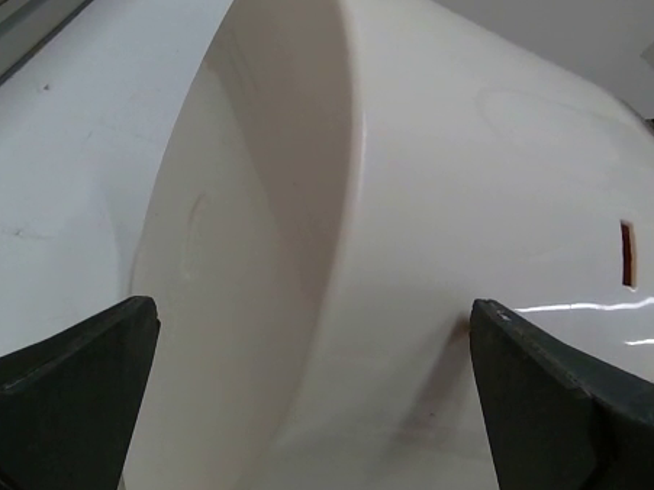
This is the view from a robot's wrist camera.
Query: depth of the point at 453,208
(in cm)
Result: approx. 15 centimetres
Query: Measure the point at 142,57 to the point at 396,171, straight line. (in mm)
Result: approx. 413 millimetres
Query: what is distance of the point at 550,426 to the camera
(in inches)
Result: approx. 4 inches
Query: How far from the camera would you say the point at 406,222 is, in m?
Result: approx. 0.15 metres
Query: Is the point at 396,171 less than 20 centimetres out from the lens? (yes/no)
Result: yes
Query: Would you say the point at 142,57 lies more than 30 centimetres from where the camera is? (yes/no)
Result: yes
